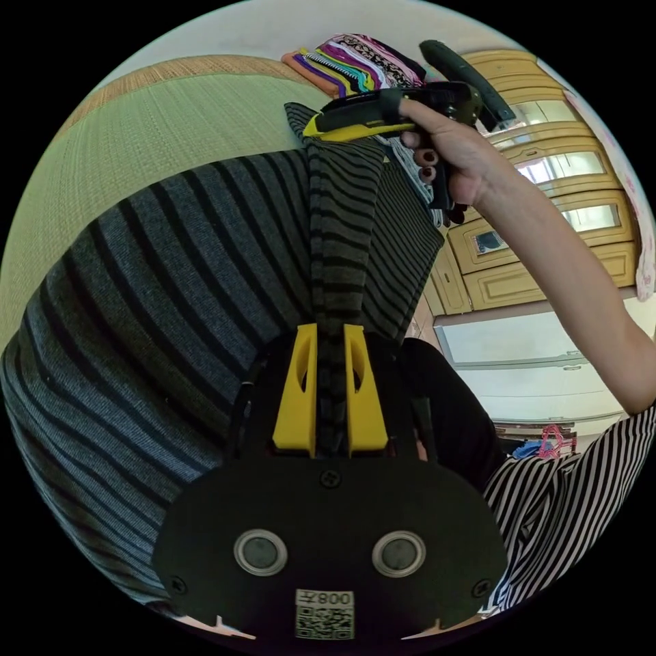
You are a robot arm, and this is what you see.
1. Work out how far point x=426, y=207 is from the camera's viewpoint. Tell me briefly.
Somewhere near 48 cm.
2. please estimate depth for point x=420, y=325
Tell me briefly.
156 cm from the camera.
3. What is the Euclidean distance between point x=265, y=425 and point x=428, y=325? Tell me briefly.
Just about 188 cm.
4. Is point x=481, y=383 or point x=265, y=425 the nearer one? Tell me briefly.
Closer: point x=265, y=425
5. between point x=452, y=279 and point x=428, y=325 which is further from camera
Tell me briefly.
It would be point x=428, y=325.
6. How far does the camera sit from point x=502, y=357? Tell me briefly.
Somewhere near 147 cm.
